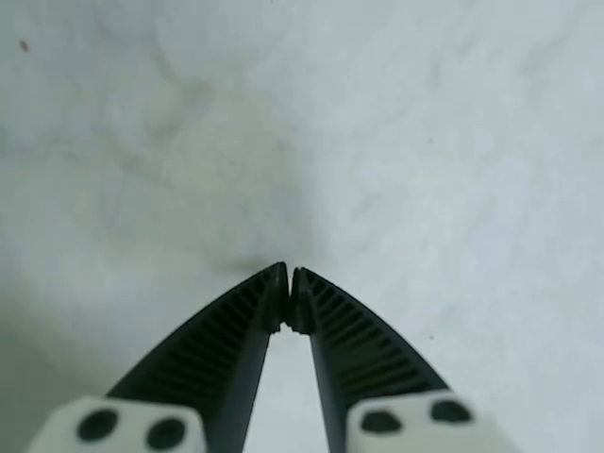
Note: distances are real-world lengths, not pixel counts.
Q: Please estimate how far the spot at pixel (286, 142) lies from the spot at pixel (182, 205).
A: approximately 3.3cm
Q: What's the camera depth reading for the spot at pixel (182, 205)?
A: approximately 11.4cm
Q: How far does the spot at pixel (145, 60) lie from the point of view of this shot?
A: approximately 10.4cm
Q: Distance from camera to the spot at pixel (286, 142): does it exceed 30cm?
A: nope
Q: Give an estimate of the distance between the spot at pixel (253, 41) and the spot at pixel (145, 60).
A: approximately 2.6cm
